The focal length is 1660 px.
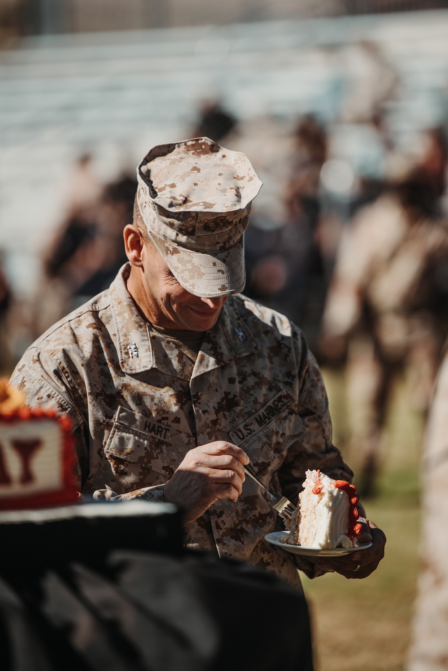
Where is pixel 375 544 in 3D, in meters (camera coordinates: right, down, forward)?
(0.47, 0.65, 5.20)

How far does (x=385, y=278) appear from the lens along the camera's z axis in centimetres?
1709

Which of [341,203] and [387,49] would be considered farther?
[387,49]

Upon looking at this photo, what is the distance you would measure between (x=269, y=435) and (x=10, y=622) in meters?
2.72

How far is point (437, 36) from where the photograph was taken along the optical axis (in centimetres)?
3553

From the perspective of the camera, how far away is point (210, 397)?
5.34 meters

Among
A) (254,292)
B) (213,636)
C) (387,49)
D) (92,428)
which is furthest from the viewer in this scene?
(387,49)

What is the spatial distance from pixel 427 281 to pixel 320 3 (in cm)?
3196

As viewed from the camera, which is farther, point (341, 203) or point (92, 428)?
point (341, 203)

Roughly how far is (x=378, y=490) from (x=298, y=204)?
7525mm

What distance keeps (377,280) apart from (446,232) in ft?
2.89

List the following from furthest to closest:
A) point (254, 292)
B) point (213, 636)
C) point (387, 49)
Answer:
1. point (387, 49)
2. point (254, 292)
3. point (213, 636)

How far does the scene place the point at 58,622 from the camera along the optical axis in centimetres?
283

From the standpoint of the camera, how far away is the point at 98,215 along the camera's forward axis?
22187 millimetres

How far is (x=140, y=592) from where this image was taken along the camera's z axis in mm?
2957

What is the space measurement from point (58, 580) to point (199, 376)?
92.4 inches

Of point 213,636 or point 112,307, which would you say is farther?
point 112,307

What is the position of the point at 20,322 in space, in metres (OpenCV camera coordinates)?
(-3.04, -0.19, 24.91)

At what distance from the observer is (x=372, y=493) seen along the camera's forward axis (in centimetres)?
1542

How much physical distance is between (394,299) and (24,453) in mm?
14068

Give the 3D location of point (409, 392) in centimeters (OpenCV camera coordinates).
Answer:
(208, 64, 1862)

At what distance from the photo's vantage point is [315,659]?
344 inches

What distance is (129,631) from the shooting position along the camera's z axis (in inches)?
111
